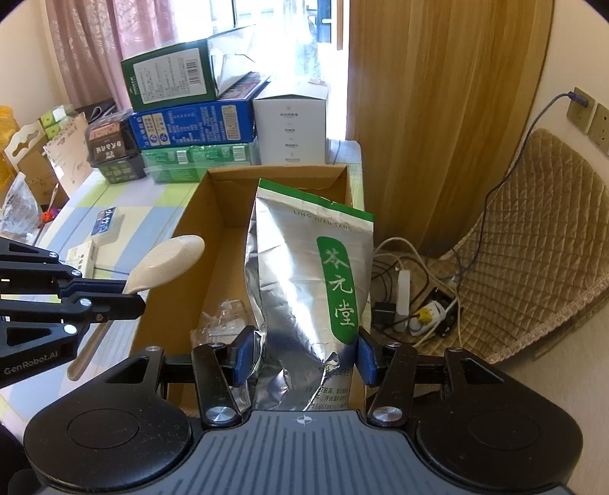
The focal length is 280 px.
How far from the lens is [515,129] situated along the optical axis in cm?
55.0

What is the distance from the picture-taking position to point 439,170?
0.711 meters

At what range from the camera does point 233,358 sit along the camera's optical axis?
0.313 feet

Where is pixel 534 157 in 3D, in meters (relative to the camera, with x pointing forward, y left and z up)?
(0.457, -0.527, 0.244)

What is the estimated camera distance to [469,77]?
48.1 cm

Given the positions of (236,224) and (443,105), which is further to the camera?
(443,105)

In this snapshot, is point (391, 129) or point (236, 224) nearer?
point (236, 224)

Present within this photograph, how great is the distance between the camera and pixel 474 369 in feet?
0.244

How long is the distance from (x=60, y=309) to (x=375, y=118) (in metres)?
0.707

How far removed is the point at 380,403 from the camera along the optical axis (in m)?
0.062

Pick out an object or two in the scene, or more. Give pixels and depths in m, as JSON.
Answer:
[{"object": "silver foil pouch", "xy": [297, 274], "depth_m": 0.122}]

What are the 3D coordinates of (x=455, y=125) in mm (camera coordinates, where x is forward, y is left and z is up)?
(592, -390, 356)

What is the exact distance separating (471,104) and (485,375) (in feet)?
2.398

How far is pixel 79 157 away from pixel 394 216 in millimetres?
1539

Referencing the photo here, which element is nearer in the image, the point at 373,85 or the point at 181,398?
the point at 181,398

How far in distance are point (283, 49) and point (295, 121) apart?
67.38 inches

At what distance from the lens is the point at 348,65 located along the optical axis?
20.46 inches

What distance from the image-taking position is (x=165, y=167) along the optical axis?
56.1 cm
